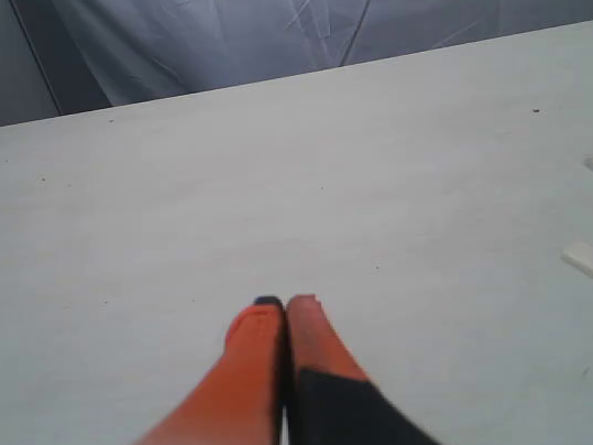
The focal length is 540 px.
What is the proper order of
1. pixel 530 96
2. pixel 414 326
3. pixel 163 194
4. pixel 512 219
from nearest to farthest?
1. pixel 414 326
2. pixel 512 219
3. pixel 163 194
4. pixel 530 96

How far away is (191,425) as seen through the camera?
0.232 ft

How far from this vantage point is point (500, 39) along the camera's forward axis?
67.5 centimetres

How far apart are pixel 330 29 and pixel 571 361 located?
1.979ft

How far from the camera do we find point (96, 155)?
22.44 inches

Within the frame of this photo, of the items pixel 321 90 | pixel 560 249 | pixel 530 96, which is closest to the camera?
pixel 560 249

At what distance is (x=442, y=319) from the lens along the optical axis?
0.339 m

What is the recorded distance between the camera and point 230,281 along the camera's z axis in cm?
39.1

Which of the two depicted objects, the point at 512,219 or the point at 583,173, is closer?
the point at 512,219

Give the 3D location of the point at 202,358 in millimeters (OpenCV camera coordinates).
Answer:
(-58, 84, 339)

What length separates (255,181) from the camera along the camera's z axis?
0.491 m

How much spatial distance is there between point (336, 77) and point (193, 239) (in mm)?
318

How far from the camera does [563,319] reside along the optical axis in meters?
0.329

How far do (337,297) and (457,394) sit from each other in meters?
0.097

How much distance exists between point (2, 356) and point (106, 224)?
0.139 m

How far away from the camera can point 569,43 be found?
638mm

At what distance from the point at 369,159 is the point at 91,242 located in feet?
0.827

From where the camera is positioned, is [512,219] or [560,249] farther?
[512,219]

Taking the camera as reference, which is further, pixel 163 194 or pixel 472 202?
pixel 163 194

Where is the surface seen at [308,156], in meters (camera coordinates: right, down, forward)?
(0.012, -0.062, 0.511)

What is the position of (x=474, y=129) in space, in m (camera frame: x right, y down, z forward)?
(0.167, -0.088, 0.512)

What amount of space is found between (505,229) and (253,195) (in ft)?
0.669

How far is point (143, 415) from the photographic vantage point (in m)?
0.314
